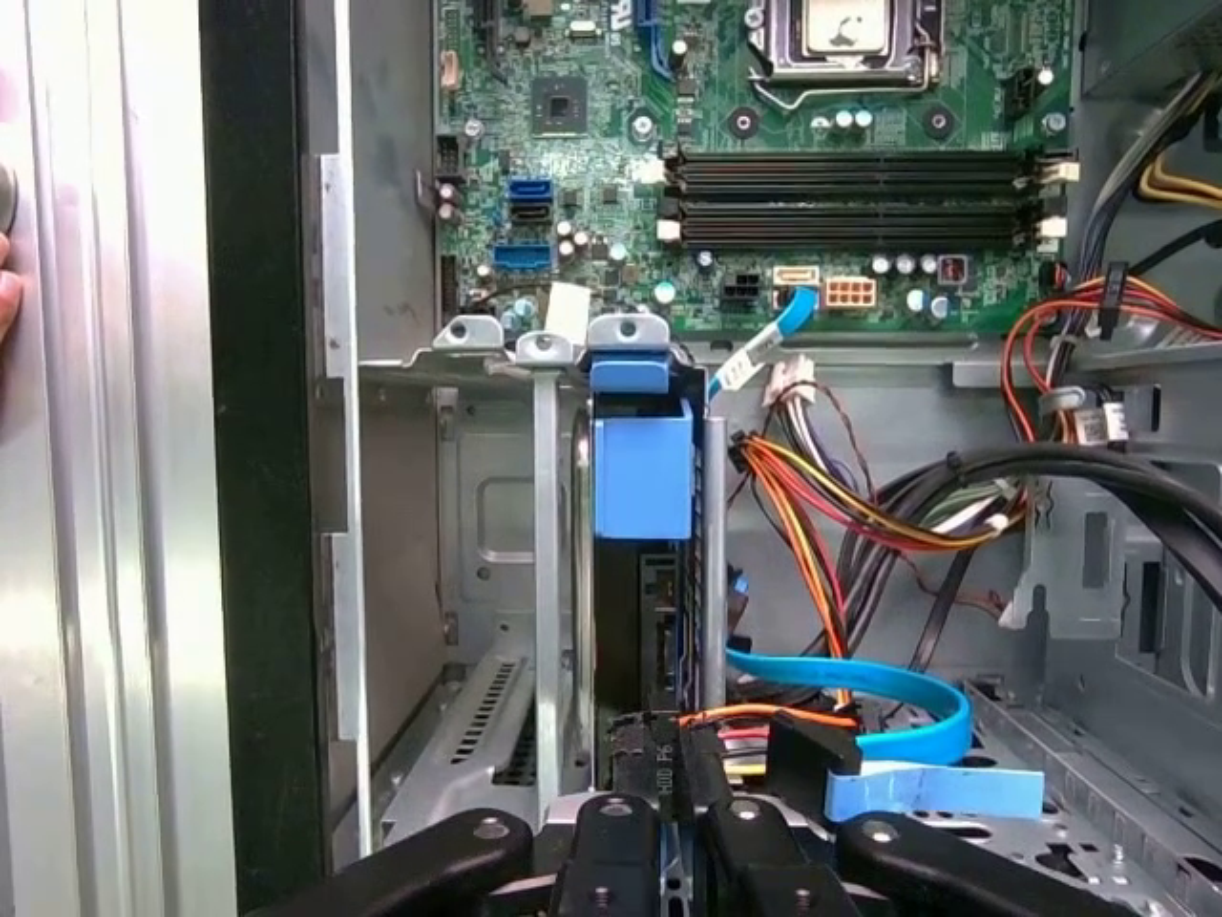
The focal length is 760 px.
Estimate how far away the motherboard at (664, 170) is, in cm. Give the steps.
Actual span ~ 24.0 cm
Endpoints: (436, 170), (1075, 170)
Apparent span = 1075 - 436 = 639 px
Distance from the camera = focal length * actual span / apparent span = 760 * 24.0 / 639 = 28.5 cm
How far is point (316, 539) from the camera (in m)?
0.154
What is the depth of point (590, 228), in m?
0.300
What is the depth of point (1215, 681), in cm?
22.1
